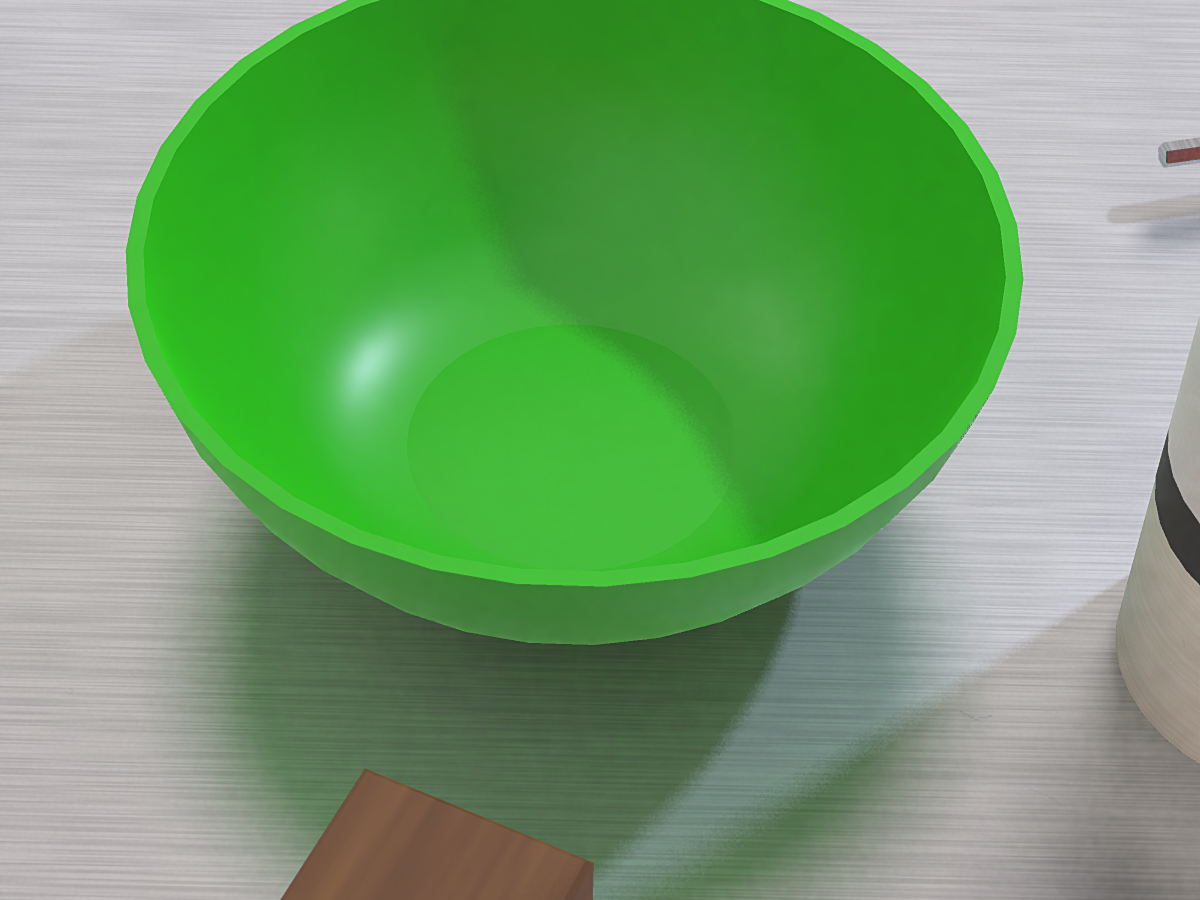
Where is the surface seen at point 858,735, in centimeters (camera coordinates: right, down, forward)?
(4.5, 4.9, 45.3)

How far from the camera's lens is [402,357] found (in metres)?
0.503

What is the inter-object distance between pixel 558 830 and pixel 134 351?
138 millimetres

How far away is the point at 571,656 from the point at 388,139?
0.366 feet

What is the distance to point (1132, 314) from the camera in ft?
1.715

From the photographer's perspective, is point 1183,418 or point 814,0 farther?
point 814,0

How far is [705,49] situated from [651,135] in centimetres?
2.1

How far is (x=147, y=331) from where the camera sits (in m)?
0.435

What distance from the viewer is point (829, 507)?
1.533ft

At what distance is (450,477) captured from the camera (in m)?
0.485

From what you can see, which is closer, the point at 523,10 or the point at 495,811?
the point at 495,811

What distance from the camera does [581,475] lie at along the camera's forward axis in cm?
48.6

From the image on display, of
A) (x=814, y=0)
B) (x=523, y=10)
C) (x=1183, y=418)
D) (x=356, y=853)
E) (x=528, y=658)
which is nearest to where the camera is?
(x=356, y=853)

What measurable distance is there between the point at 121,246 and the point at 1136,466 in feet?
0.677

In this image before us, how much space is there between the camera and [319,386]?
490mm

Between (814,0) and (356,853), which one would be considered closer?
(356,853)

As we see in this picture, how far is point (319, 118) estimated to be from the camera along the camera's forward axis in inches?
19.53

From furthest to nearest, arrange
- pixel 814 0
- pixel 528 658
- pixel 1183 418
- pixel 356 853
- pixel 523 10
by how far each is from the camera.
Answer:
pixel 814 0 → pixel 523 10 → pixel 528 658 → pixel 1183 418 → pixel 356 853

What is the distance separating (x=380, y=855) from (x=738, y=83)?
7.47 inches

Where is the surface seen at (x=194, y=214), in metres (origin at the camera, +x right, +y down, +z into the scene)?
(-0.073, -0.042, 0.471)

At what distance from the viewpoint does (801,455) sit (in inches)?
19.14

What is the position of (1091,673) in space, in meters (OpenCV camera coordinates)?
(0.087, 0.040, 0.463)

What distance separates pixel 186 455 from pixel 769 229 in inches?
4.73
